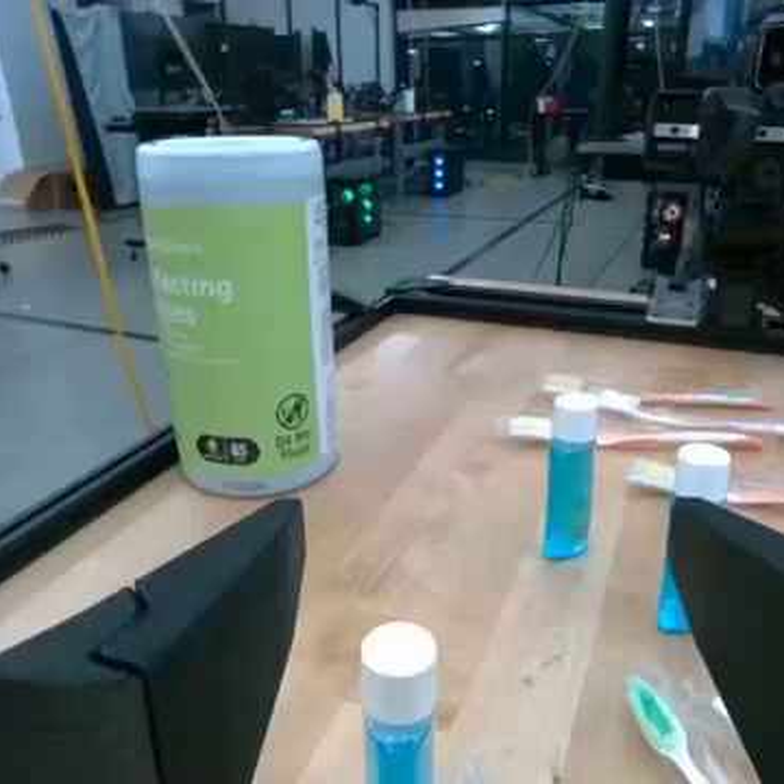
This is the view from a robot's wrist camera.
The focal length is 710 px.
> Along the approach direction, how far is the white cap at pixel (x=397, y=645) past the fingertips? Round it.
About 7 cm.
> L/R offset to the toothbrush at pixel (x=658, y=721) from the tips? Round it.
Roughly 8 cm right.
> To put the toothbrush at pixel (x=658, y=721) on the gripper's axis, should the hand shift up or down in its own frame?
You'd move down.
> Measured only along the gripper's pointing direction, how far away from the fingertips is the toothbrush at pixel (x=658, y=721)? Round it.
I'd say 12 cm.
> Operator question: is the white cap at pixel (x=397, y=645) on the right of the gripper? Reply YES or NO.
NO
